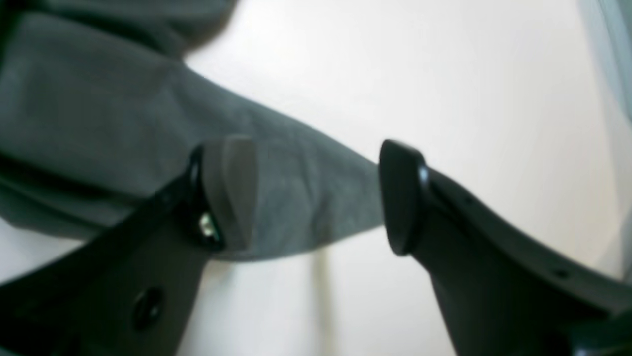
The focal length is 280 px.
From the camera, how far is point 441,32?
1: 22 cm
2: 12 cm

1

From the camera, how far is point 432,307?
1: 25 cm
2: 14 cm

1

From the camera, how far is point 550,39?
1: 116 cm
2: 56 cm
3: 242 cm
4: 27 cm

4

